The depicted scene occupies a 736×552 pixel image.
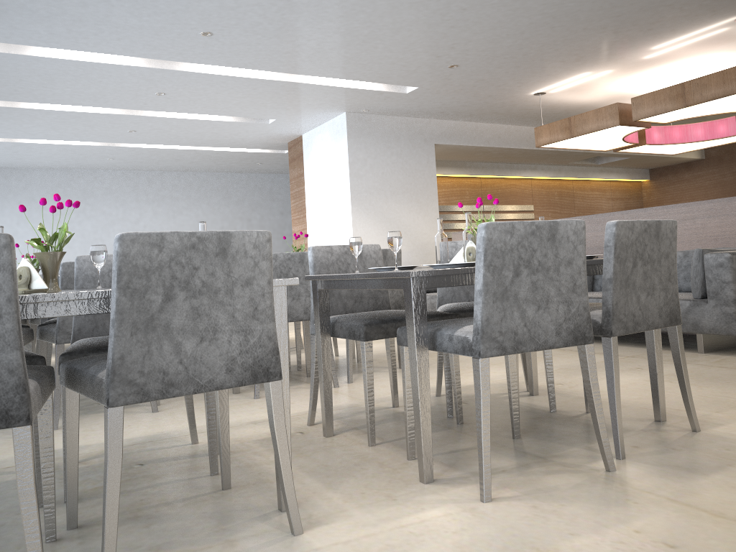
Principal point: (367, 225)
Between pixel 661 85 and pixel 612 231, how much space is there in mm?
5838

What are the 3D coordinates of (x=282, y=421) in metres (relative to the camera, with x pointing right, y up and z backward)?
(-0.21, -0.49, -1.60)

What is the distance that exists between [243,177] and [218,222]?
94 cm

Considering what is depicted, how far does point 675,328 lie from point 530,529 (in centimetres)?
110

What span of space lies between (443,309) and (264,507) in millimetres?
1265

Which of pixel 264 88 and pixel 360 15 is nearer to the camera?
pixel 360 15

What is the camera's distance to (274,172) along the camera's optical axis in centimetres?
1165

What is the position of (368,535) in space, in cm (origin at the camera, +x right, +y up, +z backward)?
(0, -76, -155)

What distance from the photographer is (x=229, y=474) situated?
195 centimetres

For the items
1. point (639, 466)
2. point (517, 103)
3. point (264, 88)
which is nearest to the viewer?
point (639, 466)

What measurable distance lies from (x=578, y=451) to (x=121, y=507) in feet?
4.73

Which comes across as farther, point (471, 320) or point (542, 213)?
point (542, 213)

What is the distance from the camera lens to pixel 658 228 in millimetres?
2211

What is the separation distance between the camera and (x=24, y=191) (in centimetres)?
981

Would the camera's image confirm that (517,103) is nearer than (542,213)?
Yes

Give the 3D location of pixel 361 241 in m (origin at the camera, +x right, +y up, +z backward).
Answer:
(-0.03, -0.06, -2.48)

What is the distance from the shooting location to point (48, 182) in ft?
32.8

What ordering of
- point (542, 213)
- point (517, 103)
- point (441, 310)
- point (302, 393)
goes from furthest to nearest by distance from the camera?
point (542, 213) → point (517, 103) → point (302, 393) → point (441, 310)

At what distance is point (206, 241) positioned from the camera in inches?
58.8

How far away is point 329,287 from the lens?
2.44 metres

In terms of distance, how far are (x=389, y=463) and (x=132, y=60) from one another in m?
4.54

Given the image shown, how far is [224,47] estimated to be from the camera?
16.9 ft

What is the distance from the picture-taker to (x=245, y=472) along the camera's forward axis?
210 centimetres
